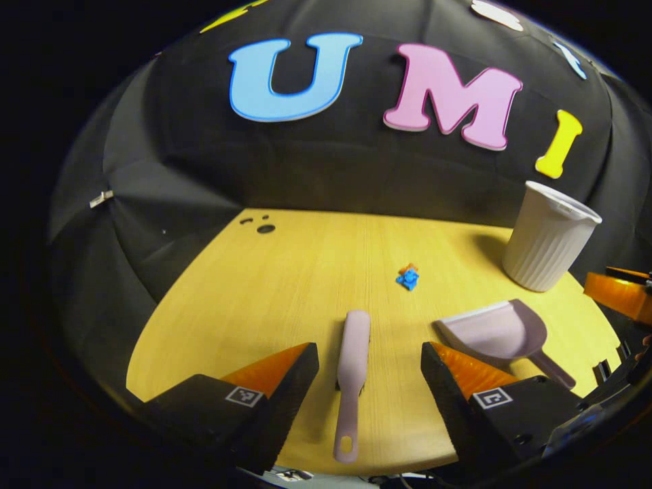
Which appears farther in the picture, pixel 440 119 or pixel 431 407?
pixel 440 119

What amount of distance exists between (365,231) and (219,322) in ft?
1.490

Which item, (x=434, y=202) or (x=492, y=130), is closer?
(x=492, y=130)

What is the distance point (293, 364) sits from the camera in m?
0.120

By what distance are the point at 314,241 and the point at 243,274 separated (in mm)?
207

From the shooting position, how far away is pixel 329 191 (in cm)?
62.7

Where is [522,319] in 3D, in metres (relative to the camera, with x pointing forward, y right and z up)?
(0.265, 0.370, -0.168)

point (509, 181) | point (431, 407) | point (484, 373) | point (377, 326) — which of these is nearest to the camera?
point (484, 373)

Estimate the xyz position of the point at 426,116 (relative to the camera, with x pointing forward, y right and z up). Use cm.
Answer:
(40.1, 22.5, 36.1)

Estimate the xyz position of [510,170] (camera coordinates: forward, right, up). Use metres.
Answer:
(0.431, 0.525, 0.261)

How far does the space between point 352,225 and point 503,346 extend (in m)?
0.521

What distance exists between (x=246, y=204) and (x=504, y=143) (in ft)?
2.695

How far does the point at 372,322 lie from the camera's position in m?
0.338

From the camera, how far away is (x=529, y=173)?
411mm

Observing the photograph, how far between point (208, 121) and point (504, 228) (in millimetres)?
1083

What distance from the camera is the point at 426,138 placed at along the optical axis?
0.448 m

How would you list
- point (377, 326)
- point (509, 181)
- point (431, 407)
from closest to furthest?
point (431, 407) → point (377, 326) → point (509, 181)

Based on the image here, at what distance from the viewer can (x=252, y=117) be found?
0.451 metres

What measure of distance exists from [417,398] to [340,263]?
342mm

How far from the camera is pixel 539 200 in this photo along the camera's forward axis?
0.275 m

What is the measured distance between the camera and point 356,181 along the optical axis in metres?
0.590

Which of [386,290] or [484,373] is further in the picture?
[386,290]

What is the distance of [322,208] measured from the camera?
26.74 inches
